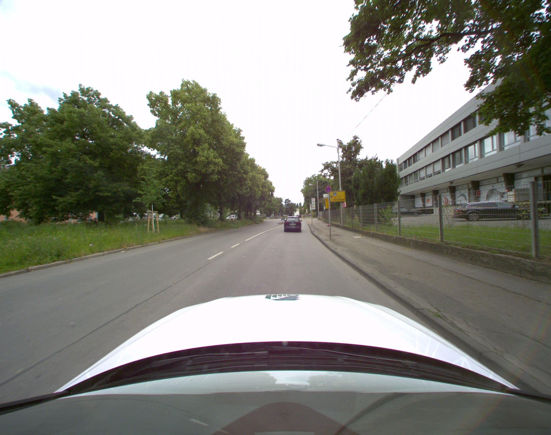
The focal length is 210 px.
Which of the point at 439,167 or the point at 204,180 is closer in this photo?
the point at 204,180

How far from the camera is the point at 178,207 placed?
40.2 meters

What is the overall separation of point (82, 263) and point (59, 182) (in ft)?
60.8

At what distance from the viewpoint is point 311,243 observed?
12217 millimetres

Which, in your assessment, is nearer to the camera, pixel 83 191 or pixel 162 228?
pixel 162 228

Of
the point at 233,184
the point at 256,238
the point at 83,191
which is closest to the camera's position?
the point at 256,238

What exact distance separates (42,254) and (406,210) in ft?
43.6

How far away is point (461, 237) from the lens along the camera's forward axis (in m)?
6.31

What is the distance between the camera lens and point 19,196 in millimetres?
19356

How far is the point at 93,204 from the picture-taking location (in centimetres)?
1926

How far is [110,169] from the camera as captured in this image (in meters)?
21.5

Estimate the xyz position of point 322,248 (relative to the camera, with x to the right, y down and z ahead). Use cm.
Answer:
(211, 154, 1005)

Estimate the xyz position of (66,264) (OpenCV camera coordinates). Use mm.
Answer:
(-7028, 1587, 6804)

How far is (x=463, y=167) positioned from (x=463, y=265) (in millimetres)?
26466

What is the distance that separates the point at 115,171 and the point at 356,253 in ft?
75.9

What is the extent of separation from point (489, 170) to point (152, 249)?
30064 mm

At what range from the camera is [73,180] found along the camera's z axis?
17.2 metres

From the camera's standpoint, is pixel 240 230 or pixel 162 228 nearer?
pixel 162 228

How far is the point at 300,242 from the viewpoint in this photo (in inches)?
487

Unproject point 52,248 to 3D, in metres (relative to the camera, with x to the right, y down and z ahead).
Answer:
(-7.81, 1.08, 7.09)

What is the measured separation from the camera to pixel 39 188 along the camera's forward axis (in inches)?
724

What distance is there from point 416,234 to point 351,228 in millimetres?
8028

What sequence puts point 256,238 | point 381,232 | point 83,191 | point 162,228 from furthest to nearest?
1. point 83,191
2. point 162,228
3. point 256,238
4. point 381,232
